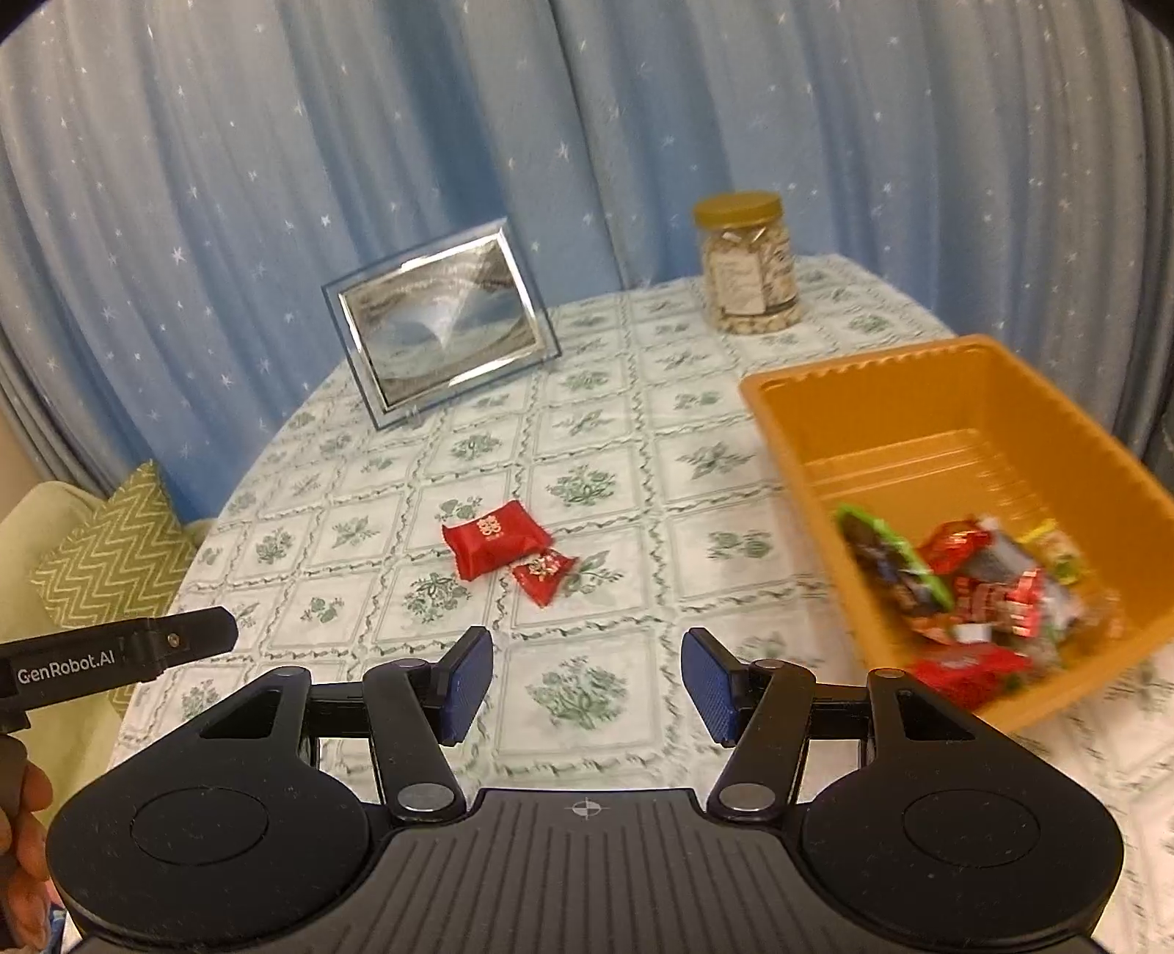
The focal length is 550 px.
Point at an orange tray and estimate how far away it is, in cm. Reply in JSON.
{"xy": [927, 435], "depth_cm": 35.0}
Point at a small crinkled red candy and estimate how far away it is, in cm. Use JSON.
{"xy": [507, 534], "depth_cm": 36.4}
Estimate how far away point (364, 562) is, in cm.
41.4
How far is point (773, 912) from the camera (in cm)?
3.9
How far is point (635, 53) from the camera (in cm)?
57.7
